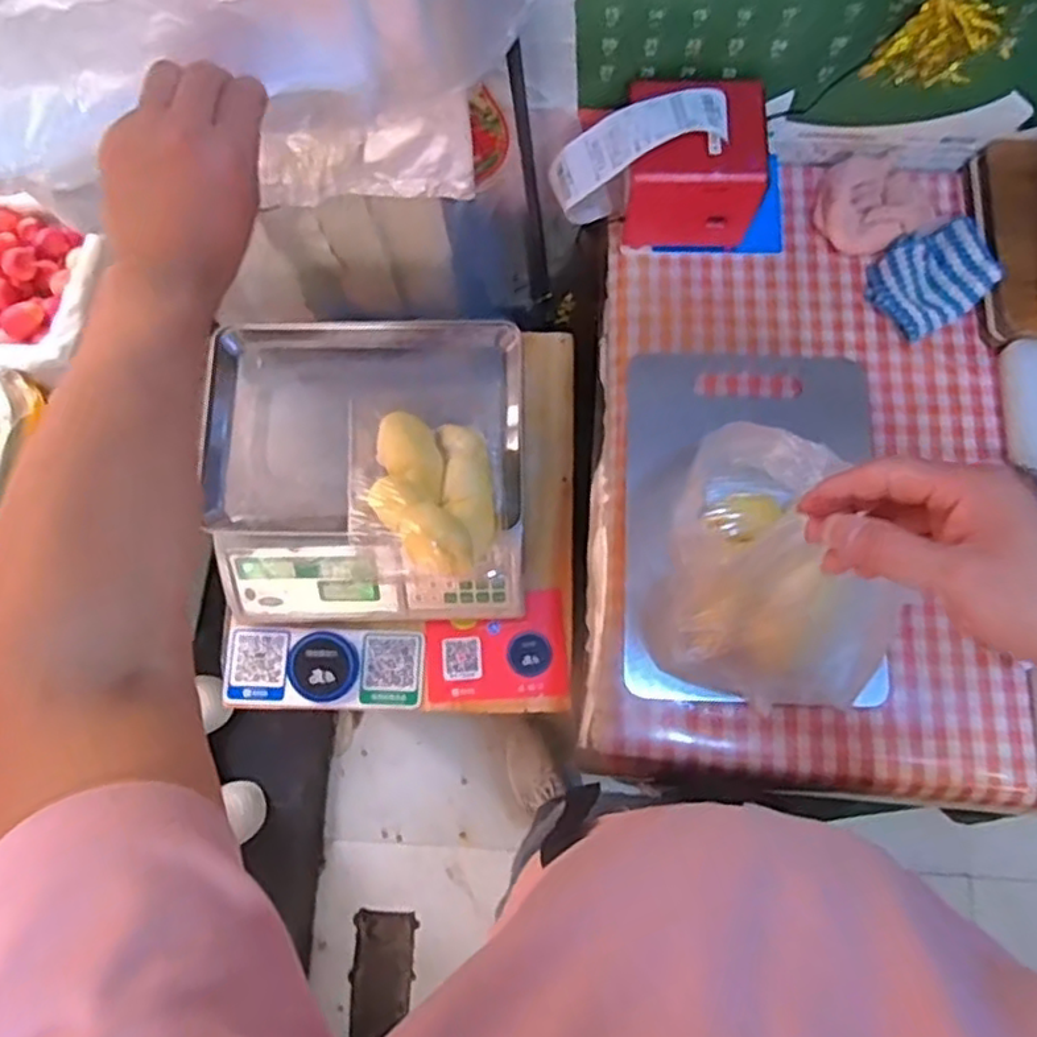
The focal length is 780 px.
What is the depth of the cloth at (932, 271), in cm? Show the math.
Edge pixels: (872, 307), (988, 245)
Actual span ≈ 13.0 cm
Span in pixels = √((988 - 872)² + (307 - 245)²) = 132 px
Depth = focal length · actual span / span in pixels = 780 · 13.0 / 132 = 76.8 cm
